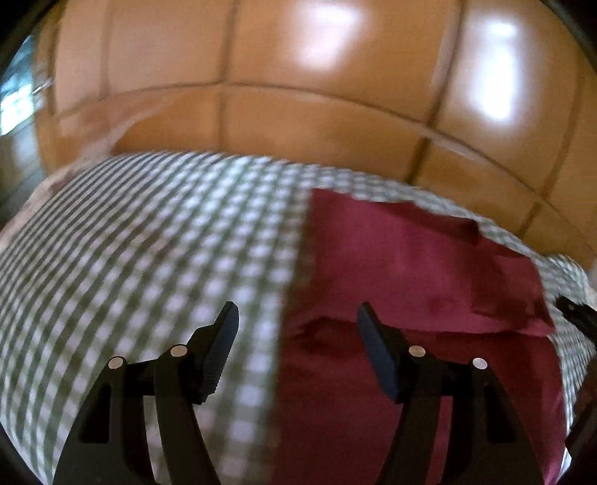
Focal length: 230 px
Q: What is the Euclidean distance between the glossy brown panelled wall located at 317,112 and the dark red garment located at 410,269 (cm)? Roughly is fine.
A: Best guess: 30 cm.
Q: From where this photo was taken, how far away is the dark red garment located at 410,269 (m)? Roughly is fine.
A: About 0.20 m.
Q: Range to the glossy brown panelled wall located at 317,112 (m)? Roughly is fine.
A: That's 0.34 m.
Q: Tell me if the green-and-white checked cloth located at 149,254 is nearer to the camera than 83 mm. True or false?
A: false
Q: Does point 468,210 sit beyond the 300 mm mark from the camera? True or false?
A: true
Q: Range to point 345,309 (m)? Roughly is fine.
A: The depth is 0.18 m.
